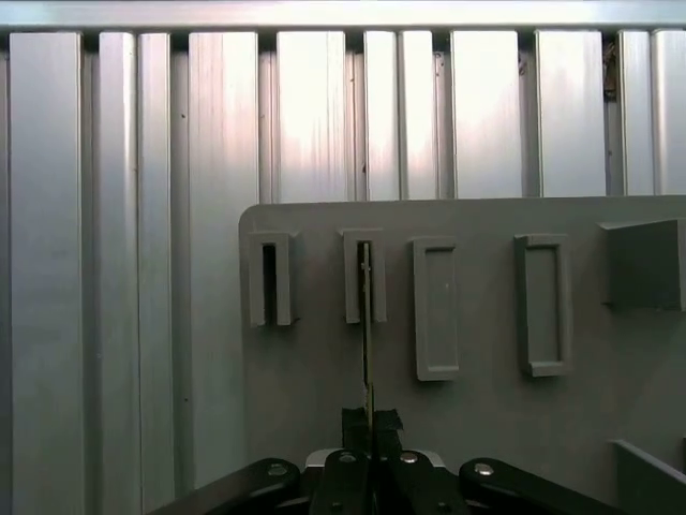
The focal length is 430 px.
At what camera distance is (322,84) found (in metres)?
0.191

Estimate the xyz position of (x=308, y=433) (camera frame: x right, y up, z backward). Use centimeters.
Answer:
(-1.4, -7.3, -18.2)

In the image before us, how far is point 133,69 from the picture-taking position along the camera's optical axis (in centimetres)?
19.1

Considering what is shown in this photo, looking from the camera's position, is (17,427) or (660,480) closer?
(660,480)

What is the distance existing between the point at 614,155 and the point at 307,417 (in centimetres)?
18.5

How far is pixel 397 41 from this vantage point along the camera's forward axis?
7.65 inches

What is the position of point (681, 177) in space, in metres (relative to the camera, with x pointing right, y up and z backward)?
(0.158, 0.040, -0.194)

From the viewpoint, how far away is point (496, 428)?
0.183 m

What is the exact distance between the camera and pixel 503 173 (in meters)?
0.192

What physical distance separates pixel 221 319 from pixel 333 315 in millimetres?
51

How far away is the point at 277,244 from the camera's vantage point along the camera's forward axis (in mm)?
163

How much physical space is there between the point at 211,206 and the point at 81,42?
9.7 centimetres

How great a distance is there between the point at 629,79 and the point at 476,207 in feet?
0.321

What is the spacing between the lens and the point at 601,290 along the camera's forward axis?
0.607 feet

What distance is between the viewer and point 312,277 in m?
0.182

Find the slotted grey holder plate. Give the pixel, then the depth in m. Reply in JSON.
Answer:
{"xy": [481, 429], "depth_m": 0.183}

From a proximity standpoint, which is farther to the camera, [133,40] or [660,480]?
[133,40]
